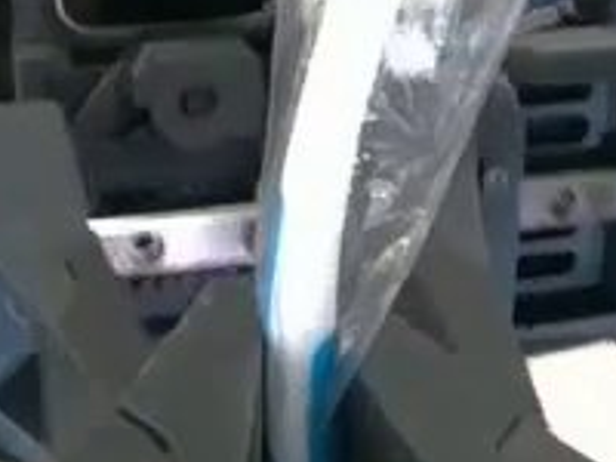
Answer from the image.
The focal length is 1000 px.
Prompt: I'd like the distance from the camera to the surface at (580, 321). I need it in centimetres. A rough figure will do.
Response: 22 cm

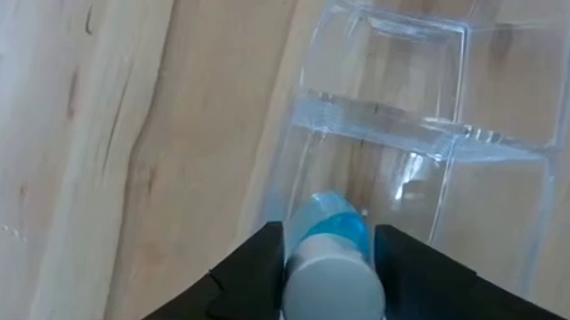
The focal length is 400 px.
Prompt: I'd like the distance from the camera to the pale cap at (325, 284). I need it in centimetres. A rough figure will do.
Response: 9 cm

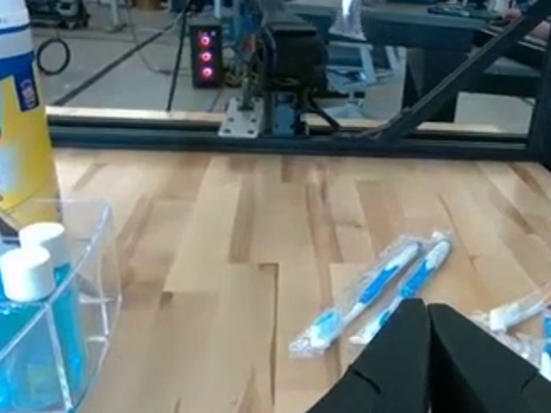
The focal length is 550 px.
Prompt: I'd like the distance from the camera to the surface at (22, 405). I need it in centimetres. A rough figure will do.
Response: 31 cm

